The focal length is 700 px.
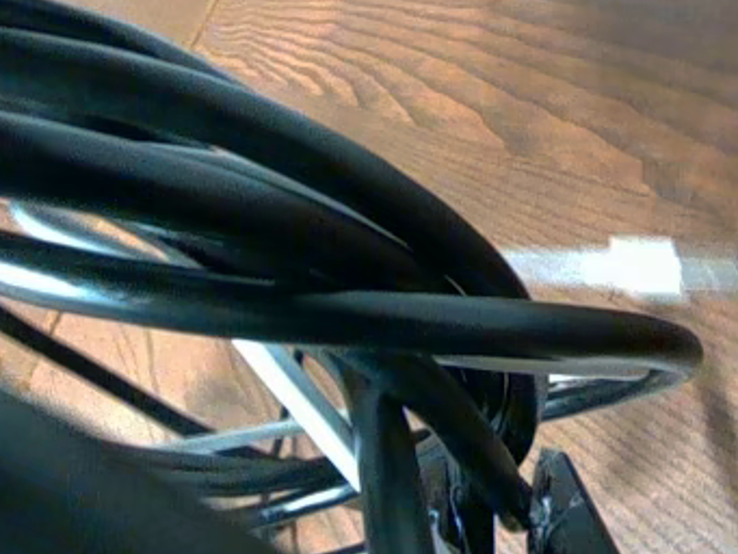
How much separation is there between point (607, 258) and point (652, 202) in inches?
0.94

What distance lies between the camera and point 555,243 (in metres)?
0.251

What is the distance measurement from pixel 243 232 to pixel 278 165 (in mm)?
10

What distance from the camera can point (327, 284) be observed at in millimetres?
79

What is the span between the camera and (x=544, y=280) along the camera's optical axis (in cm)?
24.9

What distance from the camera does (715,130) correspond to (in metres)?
0.208

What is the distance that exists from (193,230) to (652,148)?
7.70 inches

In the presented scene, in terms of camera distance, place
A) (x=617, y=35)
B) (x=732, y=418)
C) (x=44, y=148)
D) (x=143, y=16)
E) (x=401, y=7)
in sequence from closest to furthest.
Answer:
(x=44, y=148) < (x=732, y=418) < (x=617, y=35) < (x=401, y=7) < (x=143, y=16)

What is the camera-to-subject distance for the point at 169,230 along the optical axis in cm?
7.3

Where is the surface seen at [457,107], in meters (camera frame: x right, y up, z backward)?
(0.044, 0.083, -0.340)

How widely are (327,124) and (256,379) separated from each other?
16.7 cm

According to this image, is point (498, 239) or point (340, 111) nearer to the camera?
point (498, 239)

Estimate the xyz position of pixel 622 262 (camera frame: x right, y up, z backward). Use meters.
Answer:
(0.083, 0.005, -0.222)

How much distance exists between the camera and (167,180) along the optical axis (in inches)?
2.83

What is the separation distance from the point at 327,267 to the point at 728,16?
0.680ft

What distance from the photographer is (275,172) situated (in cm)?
8.1

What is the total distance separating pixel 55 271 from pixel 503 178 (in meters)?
0.233

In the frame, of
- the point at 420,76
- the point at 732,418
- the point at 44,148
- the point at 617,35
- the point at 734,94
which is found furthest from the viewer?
the point at 420,76

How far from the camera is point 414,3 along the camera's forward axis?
0.419 m

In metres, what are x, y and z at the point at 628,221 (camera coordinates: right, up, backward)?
(0.087, 0.019, -0.225)

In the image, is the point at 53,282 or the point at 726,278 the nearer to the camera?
the point at 53,282

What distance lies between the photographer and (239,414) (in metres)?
0.414
